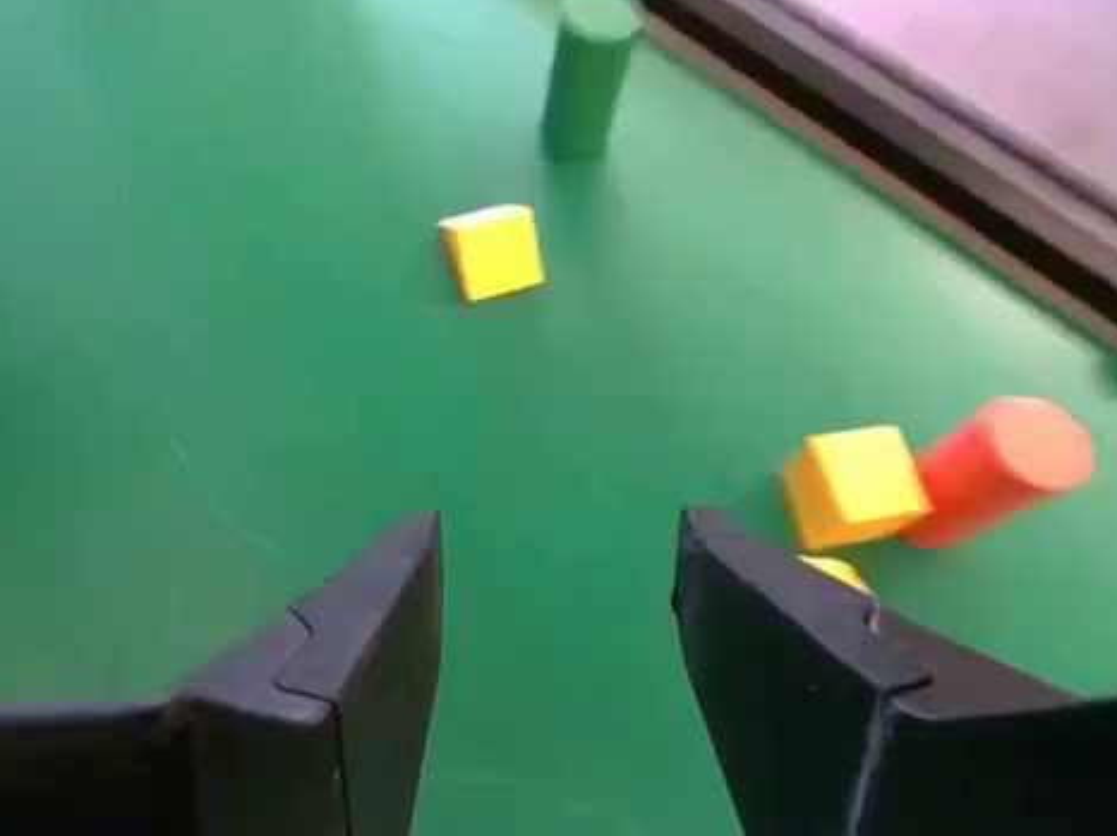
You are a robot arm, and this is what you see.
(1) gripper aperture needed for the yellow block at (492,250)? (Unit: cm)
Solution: 3.4 cm
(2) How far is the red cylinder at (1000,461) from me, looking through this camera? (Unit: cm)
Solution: 21.4 cm
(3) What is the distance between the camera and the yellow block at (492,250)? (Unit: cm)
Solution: 28.9 cm
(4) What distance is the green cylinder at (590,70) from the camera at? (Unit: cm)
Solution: 29.3 cm
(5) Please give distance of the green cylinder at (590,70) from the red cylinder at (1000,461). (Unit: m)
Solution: 0.193 m
